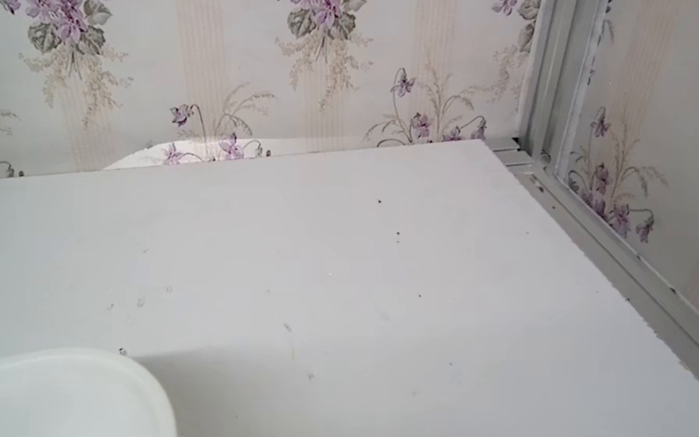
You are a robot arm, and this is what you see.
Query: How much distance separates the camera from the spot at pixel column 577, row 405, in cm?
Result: Approximately 26.3 cm
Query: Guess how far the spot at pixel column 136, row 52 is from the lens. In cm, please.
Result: Approximately 44.5 cm
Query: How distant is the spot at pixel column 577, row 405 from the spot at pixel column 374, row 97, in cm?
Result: Approximately 33.3 cm
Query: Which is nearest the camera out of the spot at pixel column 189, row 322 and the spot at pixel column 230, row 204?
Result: The spot at pixel column 189, row 322
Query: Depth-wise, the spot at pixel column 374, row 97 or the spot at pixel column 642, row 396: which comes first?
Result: The spot at pixel column 642, row 396
